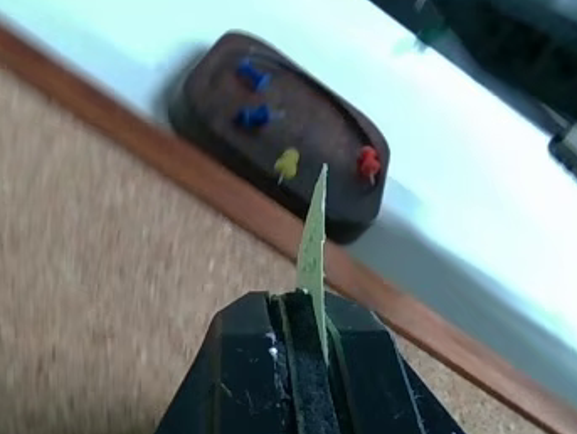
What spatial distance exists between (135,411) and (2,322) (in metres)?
0.04

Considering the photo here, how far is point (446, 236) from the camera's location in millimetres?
308

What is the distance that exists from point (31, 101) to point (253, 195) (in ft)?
0.25

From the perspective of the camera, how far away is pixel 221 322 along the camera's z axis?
0.08 m

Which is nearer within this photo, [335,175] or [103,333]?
[103,333]

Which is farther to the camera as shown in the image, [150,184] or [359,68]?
[359,68]

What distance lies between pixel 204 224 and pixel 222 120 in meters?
0.06

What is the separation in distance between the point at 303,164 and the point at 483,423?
4.42 inches

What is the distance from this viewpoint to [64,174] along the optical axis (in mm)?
180

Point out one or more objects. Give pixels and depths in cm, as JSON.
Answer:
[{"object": "tray", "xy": [322, 110], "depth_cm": 30.1}, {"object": "note", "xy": [315, 232], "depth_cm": 11.4}]

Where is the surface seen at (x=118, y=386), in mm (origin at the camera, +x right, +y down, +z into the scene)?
(-38, 38, 144)

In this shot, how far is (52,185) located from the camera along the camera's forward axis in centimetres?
17.4

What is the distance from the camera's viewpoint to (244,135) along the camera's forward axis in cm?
24.6

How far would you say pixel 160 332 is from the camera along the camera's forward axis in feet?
0.53

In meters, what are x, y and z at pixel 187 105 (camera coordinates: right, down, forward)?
(-0.037, -0.040, 0.239)

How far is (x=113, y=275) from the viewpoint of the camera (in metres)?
0.17

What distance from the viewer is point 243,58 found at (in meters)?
0.29

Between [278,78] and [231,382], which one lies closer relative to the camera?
[231,382]
